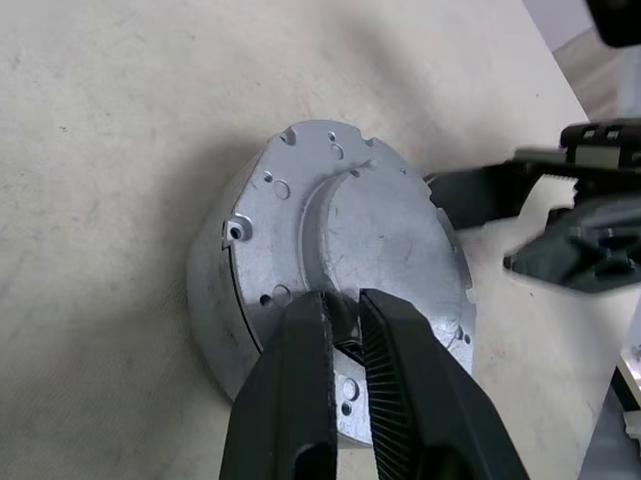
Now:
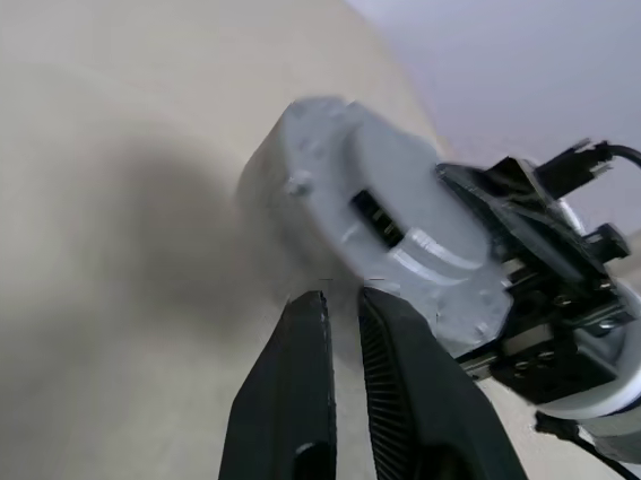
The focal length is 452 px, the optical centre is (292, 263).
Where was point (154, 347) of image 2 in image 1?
[8, 176]
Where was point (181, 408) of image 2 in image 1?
[70, 253]
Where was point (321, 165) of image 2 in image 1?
moved
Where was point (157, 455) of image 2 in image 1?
[42, 322]
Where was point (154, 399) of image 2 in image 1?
[22, 248]
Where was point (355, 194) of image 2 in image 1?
moved
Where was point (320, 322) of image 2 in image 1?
on the gripper
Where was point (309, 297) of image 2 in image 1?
on the gripper
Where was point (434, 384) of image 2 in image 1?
on the gripper
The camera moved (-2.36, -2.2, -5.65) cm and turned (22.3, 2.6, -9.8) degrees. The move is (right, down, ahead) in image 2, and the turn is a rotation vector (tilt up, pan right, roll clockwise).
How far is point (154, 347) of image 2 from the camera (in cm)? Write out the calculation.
Same point in image 1: (8, 176)
Lens distortion: small
Corrected for the turn = (8, 176) rotated by (-22.3, -2.6, 9.8) degrees = (-11, 303)
Parallax in x = -11 - 154 = -165 px
Pixels from centre = -11 - 292 = -303 px
Depth = (focal length * move right - pixels from centre * move ahead) / parallax = (452 * (-2.36) - (-303) * (-5.65)) / (-165) = (-1066.72 - 1711.95) / (-165) = -2778.67 / (-165) = 16.8 cm
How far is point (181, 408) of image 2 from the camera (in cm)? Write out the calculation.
Same point in image 1: (70, 253)
Lens distortion: small
Corrected for the turn = (70, 253) rotated by (-22.3, -2.6, 9.8) degrees = (21, 394)
Parallax in x = 21 - 181 = -160 px
Pixels from centre = 21 - 292 = -271 px
Depth = (focal length * move right - pixels from centre * move ahead) / parallax = (452 * (-2.36) - (-271) * (-5.65)) / (-160) = (-1066.72 - 1531.15) / (-160) = -2597.87 / (-160) = 16.2 cm
